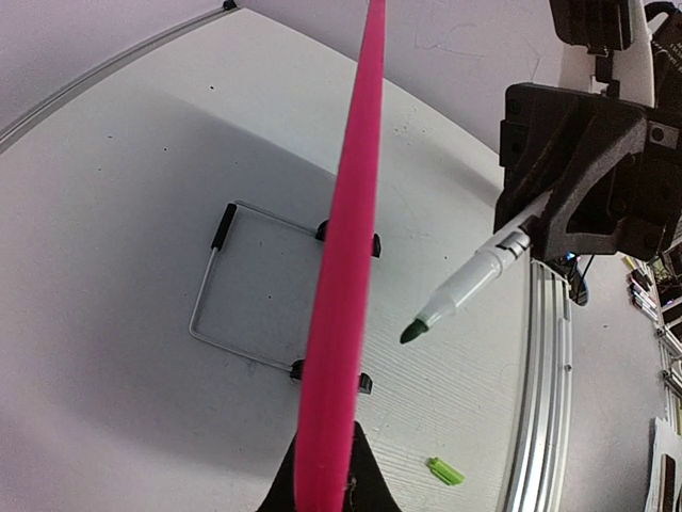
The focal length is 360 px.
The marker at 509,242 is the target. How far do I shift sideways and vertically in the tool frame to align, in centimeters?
5.0 cm to the right, 4.9 cm up
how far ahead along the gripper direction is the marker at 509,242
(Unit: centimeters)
2.3 cm
